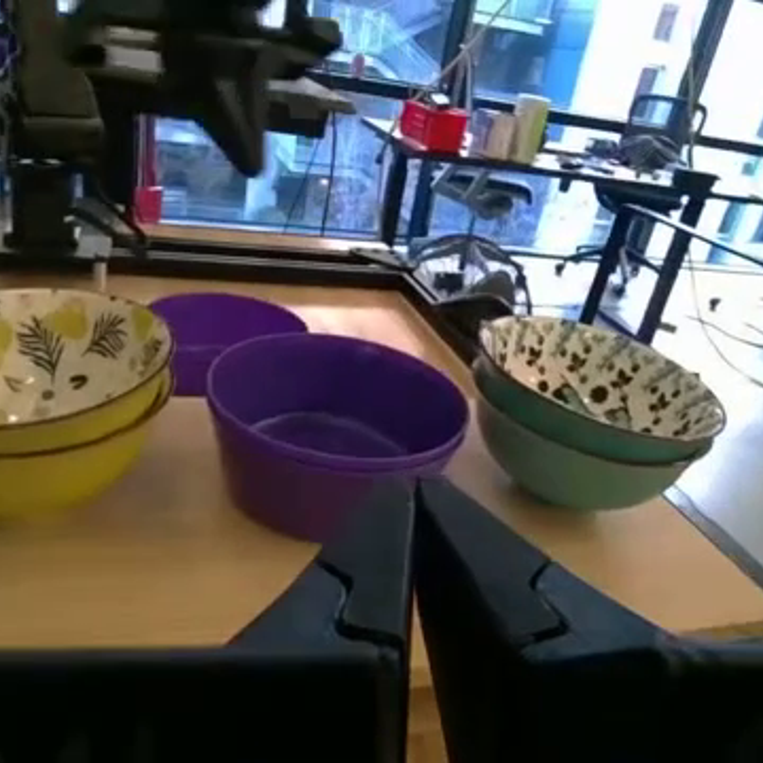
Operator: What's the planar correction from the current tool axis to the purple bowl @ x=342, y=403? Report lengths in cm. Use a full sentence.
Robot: To center the purple bowl @ x=342, y=403 on the tool axis, the gripper moves 1.6 cm to the left and 8.2 cm down.
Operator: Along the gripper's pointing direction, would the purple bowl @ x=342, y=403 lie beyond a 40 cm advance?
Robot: nope
